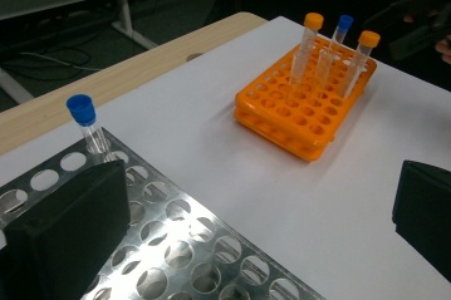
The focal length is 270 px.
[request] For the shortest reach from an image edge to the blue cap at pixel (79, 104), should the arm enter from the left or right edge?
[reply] left
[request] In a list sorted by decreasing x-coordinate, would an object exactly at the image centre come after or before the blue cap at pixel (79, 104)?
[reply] before
